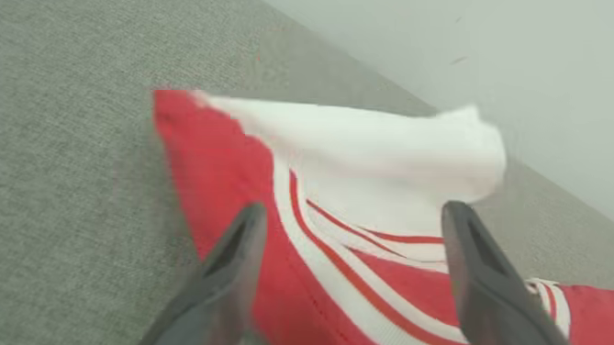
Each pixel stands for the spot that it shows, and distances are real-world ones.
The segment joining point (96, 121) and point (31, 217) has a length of 4.7 centimeters.
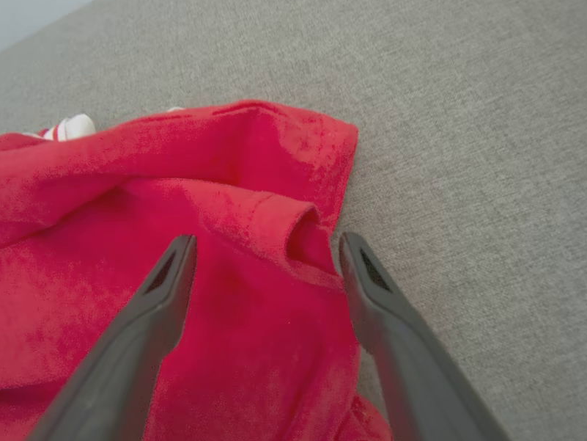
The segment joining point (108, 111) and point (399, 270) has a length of 18.5 centimeters.
